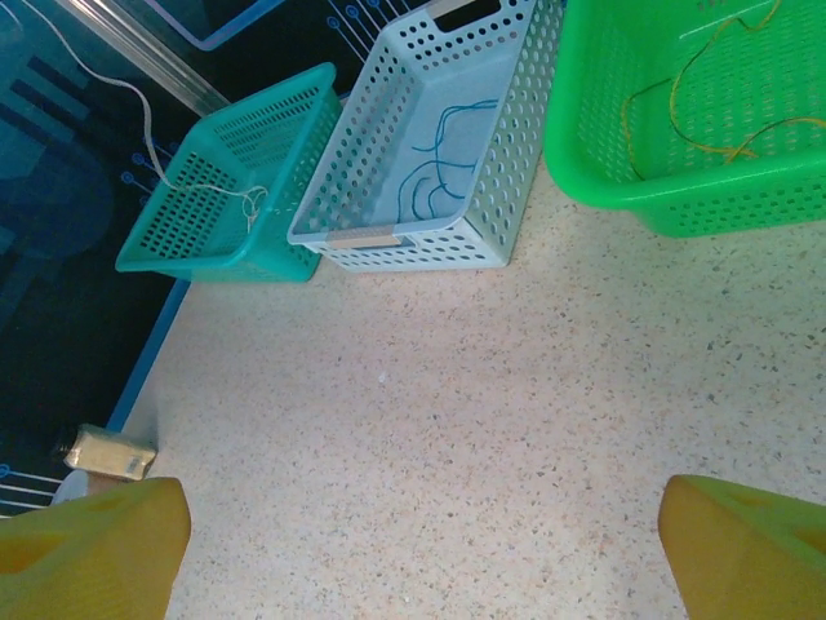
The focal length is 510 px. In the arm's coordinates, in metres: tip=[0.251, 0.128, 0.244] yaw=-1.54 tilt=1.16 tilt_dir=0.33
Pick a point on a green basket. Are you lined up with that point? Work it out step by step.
Green basket: pixel (762, 78)
Going straight down, the gripper lands at: (688, 599)
Gap right in the picture ≈ 0.142 m
Gap up in the picture ≈ 0.307 m
Picture right, in the arm's axes = (cos(yaw), sin(yaw)) = (cos(-1.54), sin(-1.54)) = (0.031, -1.000)
Picture up, in the arm's axes = (-sin(yaw), cos(yaw)) = (1.000, 0.031)
Move = gap right × picture right + gap up × picture up = 0.142 × (0.031, -1.000) + 0.307 × (1.000, 0.031) = (0.311, -0.132) m
New position = tip + move = (0.251, 0.128) + (0.311, -0.132) = (0.562, -0.004) m
Distance to move = √(0.311² + (-0.132)²) = 0.338 m
Lined up (within 0.02 m)? 0.338 ≥ 0.02, so no
